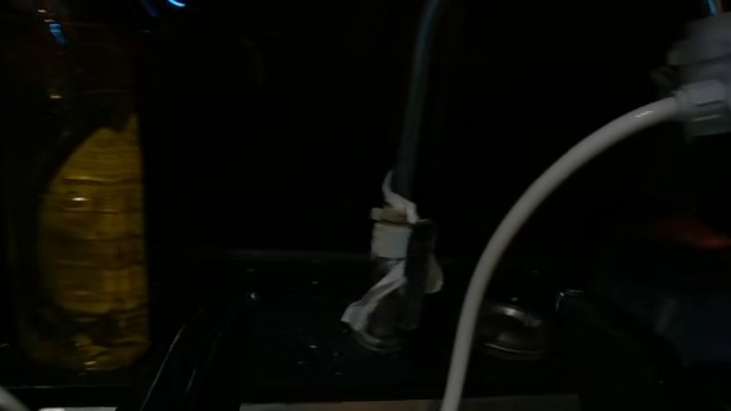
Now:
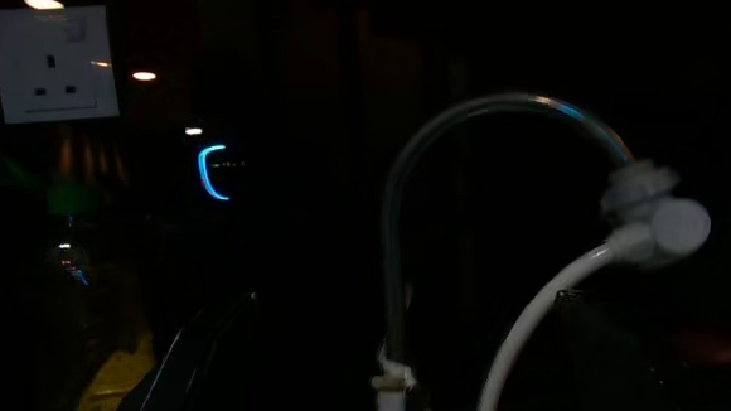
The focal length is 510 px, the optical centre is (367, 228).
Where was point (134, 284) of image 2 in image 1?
[123, 55]
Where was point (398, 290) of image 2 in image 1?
[420, 119]
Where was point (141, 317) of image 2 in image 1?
[130, 97]
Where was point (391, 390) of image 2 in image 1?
[391, 223]
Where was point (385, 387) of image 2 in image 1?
[384, 220]
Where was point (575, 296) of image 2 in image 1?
on the gripper
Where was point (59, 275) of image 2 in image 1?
[30, 25]
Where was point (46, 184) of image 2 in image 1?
out of view
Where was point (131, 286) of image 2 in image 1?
[120, 58]
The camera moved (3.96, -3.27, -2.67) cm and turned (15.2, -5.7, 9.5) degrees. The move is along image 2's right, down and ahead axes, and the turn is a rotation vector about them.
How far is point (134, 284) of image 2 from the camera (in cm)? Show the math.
Match in image 1: (123, 55)
Lens distortion: small
Without the rotation = (123, 55) rotated by (-15.2, 5.7, -9.5) degrees = (179, 234)
Parallax in y = 234 - 284 = -50 px
Pixels from centre = 234 - 228 = 6 px
Depth = (focal length × move down - pixels from centre × move ahead) / parallax = (510 × (-3.27) - 6 × (-2.67)) / (-50) = (-1667.7 - (-16.02)) / (-50) = -1651.68 / (-50) = 33.0 cm
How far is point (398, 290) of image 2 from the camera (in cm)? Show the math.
Match in image 1: (420, 119)
Lens distortion: small
Without the rotation = (420, 119) rotated by (-15.2, 5.7, -9.5) degrees = (463, 244)
Parallax in x = 463 - 398 = 65 px
Pixels from centre = 463 - 367 = 96 px
Depth = (focal length × move right - pixels from centre × move ahead) / parallax = (510 × 3.96 - 96 × (-2.67)) / 65 = (2019.6 - (-256.32)) / 65 = 2275.92 / 65 = 35.0 cm
